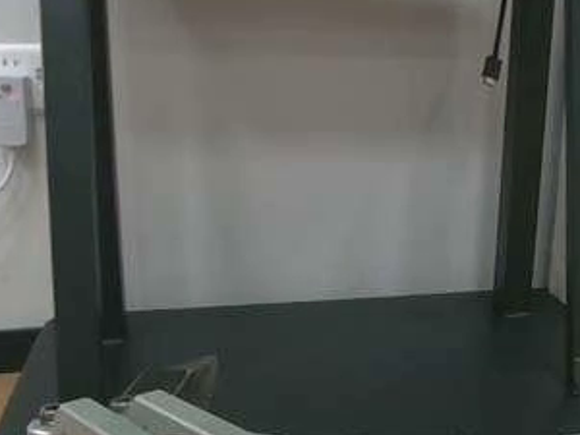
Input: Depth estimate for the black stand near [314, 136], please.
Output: From the lens, the black stand near [314, 136] is about 40.6 in away.
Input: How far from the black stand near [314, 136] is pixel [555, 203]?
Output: Straight-line distance, pixel [555, 203] to the black stand near [314, 136]: 13.8 in.
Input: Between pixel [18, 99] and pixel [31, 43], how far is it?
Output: The distance of pixel [31, 43] from pixel [18, 99] is about 3.0 in.
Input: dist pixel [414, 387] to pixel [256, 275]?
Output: Measured in 3D, the distance from pixel [414, 387] to pixel [256, 275] is 12.8 in.
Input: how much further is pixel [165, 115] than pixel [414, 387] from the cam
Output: The difference in camera distance, pixel [165, 115] minus pixel [414, 387], is 6.6 in.
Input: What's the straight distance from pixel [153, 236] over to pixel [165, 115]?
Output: Measured point to point, pixel [153, 236] and pixel [165, 115] are 6.5 in apart.
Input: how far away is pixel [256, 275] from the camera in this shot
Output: The z-distance from the camera to pixel [256, 275] is 42.4 in.
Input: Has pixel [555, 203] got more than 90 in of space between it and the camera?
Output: Nope.
